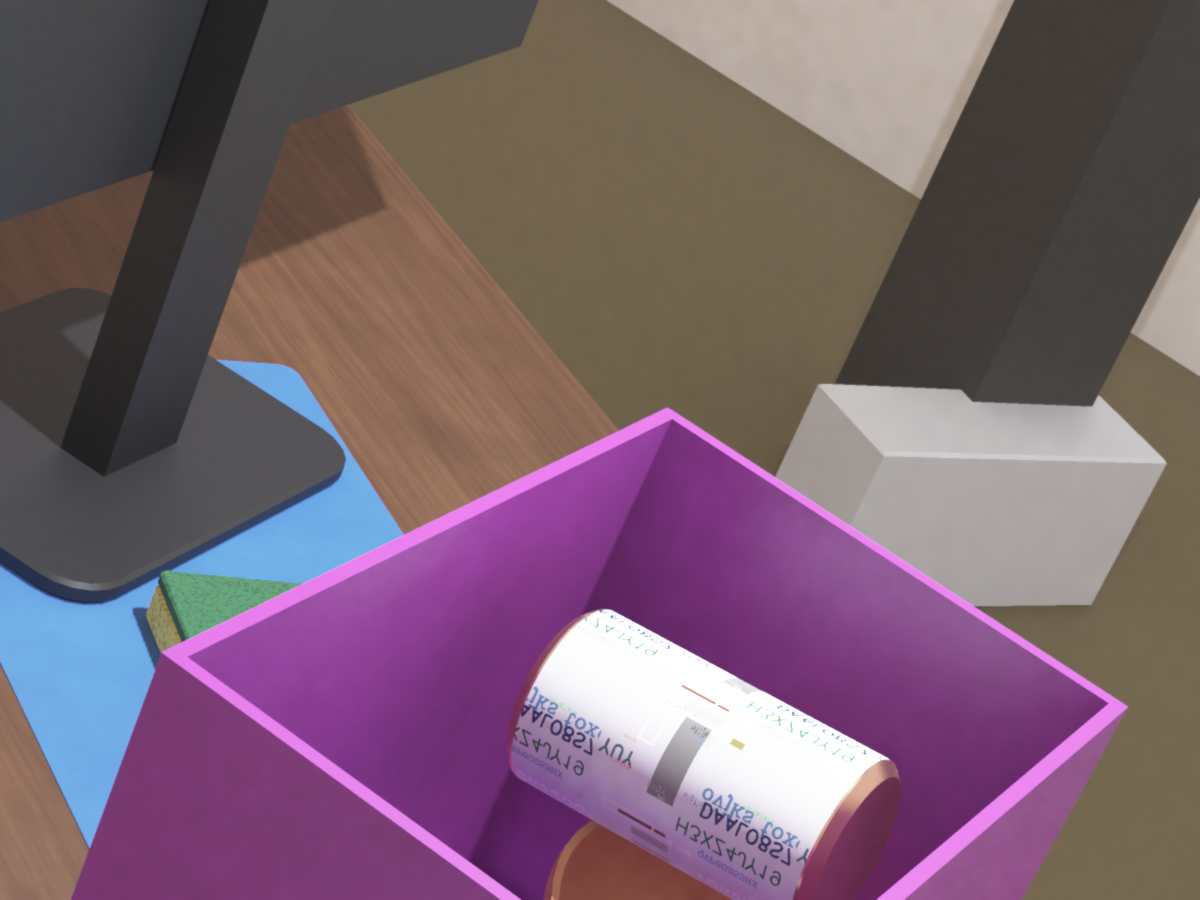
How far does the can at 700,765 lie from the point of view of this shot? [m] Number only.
1.04
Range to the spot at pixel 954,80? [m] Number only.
4.52
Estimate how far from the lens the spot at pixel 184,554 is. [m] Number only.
1.36
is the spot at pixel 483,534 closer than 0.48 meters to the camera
no
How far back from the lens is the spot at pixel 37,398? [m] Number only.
1.42
